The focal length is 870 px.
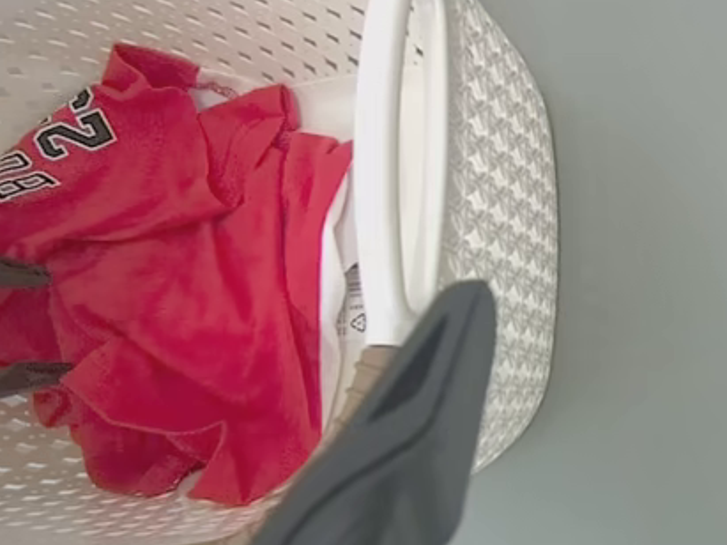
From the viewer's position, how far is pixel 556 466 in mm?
347

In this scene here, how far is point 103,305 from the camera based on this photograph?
41.2 centimetres

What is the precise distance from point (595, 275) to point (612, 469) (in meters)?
0.080

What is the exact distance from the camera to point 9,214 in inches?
17.42

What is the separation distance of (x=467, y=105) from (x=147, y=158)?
8.65 inches

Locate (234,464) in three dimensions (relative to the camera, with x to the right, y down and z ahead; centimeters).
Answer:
(-4.9, 7.7, 37.7)

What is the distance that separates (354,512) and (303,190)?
0.326 m

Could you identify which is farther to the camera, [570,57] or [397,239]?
[570,57]

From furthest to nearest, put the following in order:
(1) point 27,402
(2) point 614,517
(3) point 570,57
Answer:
(1) point 27,402, (3) point 570,57, (2) point 614,517

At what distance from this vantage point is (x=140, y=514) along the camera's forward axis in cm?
36.9

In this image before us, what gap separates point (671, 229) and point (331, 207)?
0.143 metres

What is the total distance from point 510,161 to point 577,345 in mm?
97

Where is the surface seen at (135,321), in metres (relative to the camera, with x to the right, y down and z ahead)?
(-0.090, 0.020, 0.403)

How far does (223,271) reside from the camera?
0.404m

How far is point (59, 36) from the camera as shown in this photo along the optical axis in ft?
1.368

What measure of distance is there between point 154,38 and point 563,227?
0.194 m

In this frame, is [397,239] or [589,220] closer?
[397,239]

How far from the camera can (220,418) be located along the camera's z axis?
1.257 ft

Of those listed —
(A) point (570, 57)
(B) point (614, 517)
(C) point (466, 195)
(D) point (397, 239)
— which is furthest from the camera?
(A) point (570, 57)

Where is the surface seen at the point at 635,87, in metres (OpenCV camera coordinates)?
(0.114, -0.080, 0.360)

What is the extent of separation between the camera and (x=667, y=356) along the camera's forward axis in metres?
0.329

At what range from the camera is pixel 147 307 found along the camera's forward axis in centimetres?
40.6
